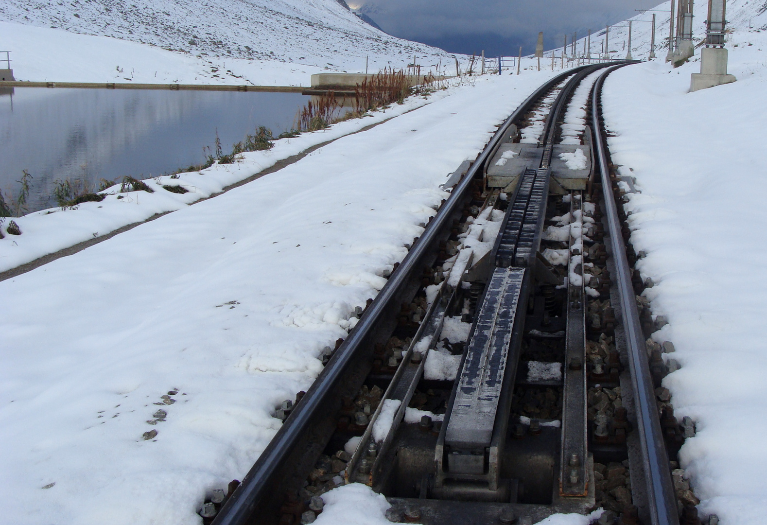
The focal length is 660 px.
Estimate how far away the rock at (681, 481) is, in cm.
250.6
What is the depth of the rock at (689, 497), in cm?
240.2
